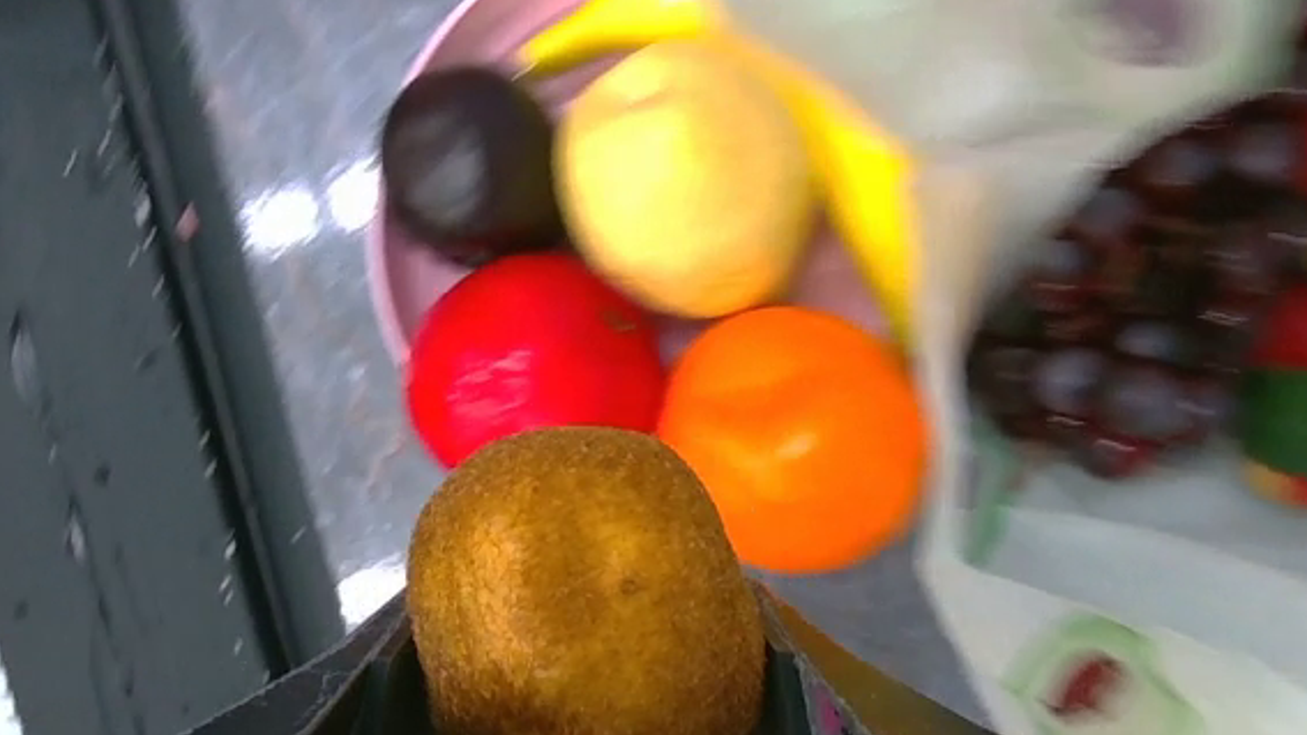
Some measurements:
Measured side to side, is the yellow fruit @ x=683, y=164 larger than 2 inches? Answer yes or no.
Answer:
Yes
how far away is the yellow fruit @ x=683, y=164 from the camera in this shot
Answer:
Roughly 9.5 inches from the viewpoint.
